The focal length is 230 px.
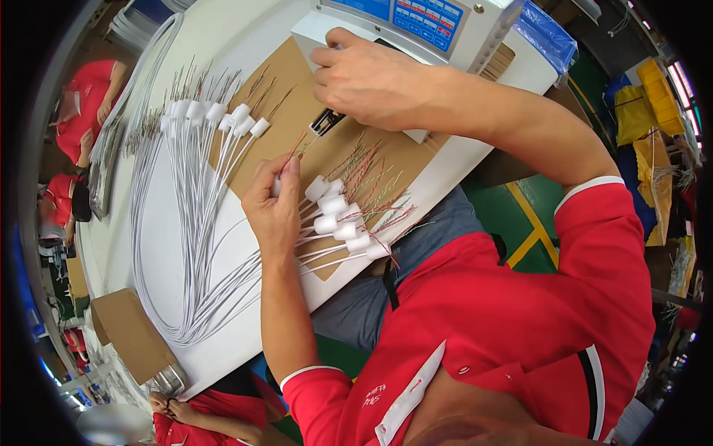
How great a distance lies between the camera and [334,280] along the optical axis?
0.348 meters

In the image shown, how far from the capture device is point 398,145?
33.3 cm

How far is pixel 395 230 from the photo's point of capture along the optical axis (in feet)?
1.099

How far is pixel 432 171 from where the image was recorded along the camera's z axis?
1.093 feet

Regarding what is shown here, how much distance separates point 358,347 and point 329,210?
400 mm

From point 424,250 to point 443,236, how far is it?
0.052m

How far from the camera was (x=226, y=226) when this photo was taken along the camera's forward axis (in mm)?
367

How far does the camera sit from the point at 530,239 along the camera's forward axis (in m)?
0.987

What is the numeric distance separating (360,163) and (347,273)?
16.8 centimetres

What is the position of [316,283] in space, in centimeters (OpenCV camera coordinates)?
(-7.5, 10.5, 35.0)

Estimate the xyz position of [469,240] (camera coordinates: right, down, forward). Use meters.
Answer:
(0.222, 0.046, 0.445)

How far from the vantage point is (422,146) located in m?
0.331

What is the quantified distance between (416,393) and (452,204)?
1.254 feet

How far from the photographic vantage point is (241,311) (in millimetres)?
367

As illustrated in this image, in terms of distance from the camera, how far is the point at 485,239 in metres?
0.477

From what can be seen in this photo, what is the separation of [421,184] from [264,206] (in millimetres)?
224

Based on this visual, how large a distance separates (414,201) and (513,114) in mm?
206

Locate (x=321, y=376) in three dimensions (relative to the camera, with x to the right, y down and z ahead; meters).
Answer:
(-0.067, 0.248, 0.292)
